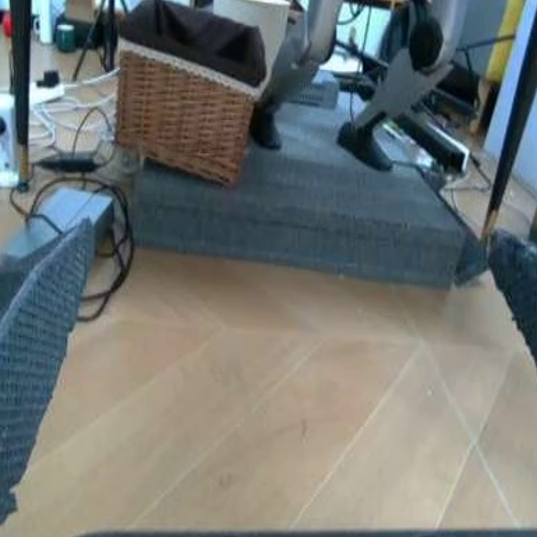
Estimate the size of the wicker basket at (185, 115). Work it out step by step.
Physical size ≈ 28.7 cm
Edge pixels: (119, 93), (247, 136)
Size in pixels = √((247 - 119)² + (136 - 93)²) = 135 px
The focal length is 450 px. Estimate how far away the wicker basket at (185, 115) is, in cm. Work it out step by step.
Depth = focal length × physical size / size in pixels = 450 × 28.7 / 135 = 95.7 cm
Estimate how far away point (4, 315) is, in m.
0.078
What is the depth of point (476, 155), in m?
1.939
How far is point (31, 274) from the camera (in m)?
0.090
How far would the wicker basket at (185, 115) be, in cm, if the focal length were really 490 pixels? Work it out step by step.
Depth = focal length × physical size / size in pixels = 490 × 28.7 / 135 = 104.2 cm
